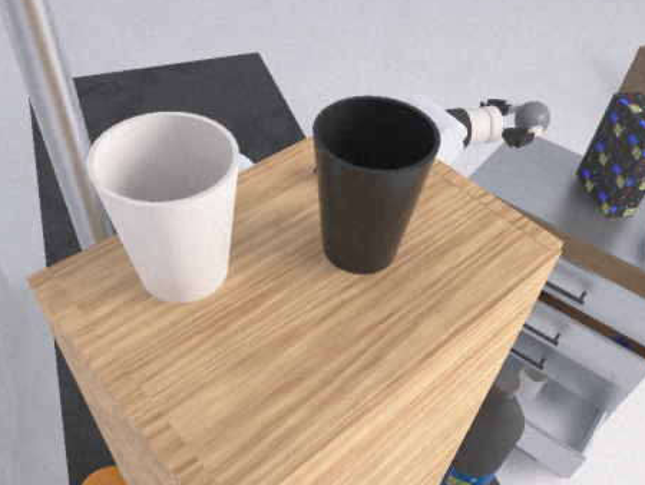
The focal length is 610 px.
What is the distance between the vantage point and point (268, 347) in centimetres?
34.2

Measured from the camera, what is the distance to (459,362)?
0.398 meters

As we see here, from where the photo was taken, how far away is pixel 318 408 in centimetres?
31.8

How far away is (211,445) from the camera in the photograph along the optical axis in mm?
300

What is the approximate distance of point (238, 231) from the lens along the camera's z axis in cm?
40.5

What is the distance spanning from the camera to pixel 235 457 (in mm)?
297

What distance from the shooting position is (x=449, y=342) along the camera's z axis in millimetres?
352

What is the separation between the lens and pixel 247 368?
0.332 meters

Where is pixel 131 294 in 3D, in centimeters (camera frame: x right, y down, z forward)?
(-11.5, 3.2, 36.3)

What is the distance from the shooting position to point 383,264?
15.06 inches

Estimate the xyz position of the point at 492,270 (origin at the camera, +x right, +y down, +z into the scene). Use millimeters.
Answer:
(110, 18, 394)

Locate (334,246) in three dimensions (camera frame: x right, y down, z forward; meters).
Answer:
(0.007, 0.002, 0.372)
